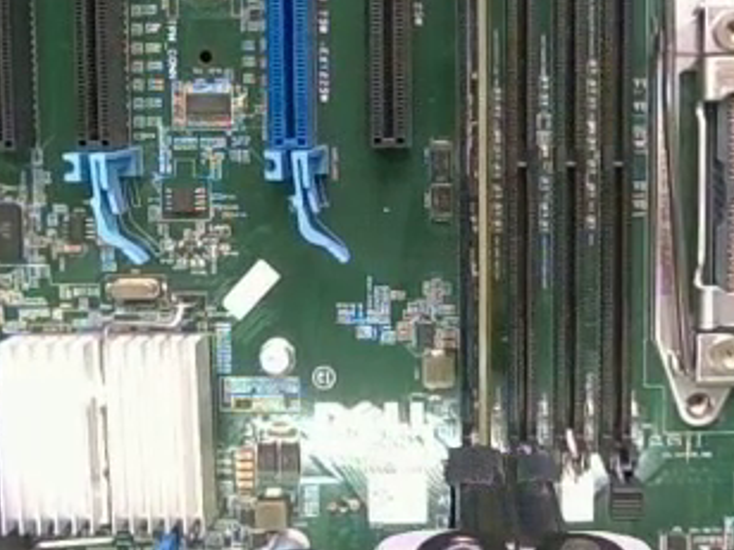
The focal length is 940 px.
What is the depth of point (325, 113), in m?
0.204
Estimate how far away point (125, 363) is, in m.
0.198
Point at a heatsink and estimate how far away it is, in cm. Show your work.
Location: (103, 413)
Edges: (100, 334), (105, 530)
Size in pixels = √((105 − 100)² + (530 − 334)²) = 196 px
Actual size ≈ 4.2 cm
Depth = focal length × actual size / size in pixels = 940 × 4.2 / 196 = 20.1 cm
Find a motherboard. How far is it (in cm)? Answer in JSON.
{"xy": [346, 96], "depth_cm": 20.4}
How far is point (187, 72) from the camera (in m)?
0.204
